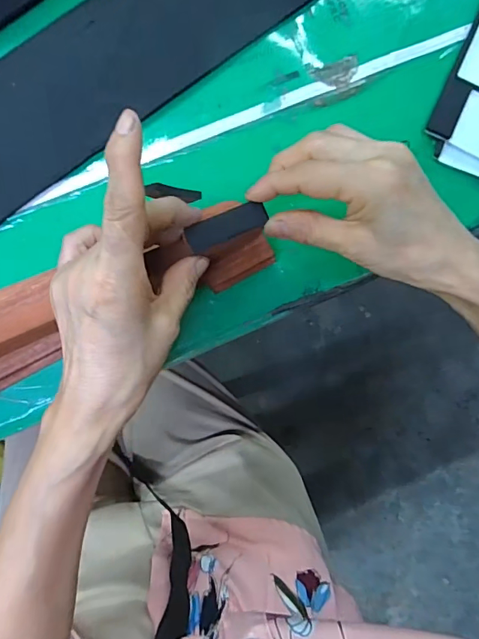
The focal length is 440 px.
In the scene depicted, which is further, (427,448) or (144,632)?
(427,448)

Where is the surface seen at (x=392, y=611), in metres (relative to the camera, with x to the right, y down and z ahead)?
(0.357, 0.683, 1.052)

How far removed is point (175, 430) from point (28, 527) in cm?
26.5

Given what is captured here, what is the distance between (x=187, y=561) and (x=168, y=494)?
0.09m

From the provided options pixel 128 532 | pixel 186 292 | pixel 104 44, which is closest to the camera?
pixel 186 292

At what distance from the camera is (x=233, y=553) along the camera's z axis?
0.39 m

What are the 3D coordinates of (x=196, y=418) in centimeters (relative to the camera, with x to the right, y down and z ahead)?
(-4.7, 10.8, 47.8)

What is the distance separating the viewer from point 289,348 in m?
1.05

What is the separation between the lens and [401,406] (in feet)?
3.39

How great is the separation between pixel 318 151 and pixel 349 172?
3.0 centimetres

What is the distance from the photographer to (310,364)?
1.04m

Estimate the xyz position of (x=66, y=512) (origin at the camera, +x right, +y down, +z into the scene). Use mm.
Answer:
(-87, 96, 218)

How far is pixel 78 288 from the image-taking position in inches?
8.08

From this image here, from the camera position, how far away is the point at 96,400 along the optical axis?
8.27 inches

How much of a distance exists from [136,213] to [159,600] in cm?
30.5

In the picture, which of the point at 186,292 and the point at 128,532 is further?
the point at 128,532

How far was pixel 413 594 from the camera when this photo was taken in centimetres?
106.2

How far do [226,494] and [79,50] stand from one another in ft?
1.29

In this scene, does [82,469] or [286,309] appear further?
[286,309]

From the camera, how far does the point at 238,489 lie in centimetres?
42.1

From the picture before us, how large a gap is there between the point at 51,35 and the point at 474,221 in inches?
14.09

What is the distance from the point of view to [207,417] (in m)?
0.48

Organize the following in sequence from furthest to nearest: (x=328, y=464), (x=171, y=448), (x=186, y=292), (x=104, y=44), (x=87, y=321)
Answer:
(x=328, y=464)
(x=171, y=448)
(x=104, y=44)
(x=186, y=292)
(x=87, y=321)
